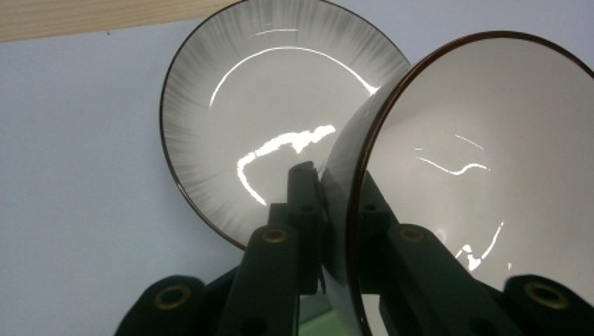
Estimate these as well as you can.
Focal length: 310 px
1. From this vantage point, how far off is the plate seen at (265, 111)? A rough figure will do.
Around 8 inches.
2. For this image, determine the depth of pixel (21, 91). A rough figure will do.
Around 7 inches.
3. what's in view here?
there's a plate, a bowl in the gripper, a white surface, a wooden edge and a bit of something green.
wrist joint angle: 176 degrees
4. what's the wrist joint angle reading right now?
the wrist joint angle is 176 degrees.
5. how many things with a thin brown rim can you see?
two
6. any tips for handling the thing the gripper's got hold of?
grip it gently and don't drop it, it could chip
